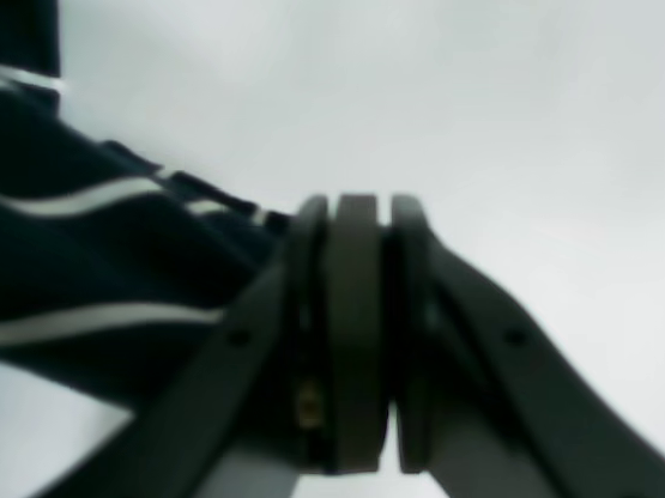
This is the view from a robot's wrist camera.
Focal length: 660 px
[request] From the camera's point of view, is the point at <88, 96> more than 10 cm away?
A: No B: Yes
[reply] B
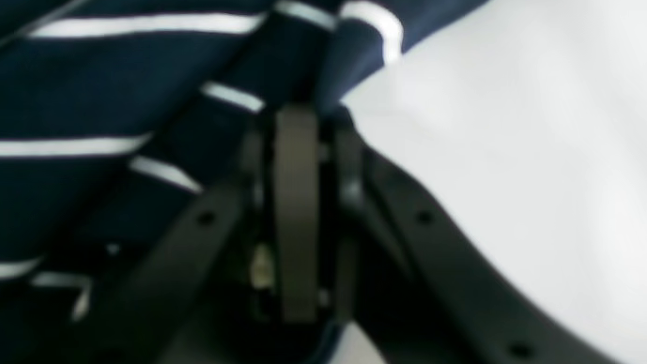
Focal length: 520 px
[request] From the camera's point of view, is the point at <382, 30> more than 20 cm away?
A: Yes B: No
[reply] B
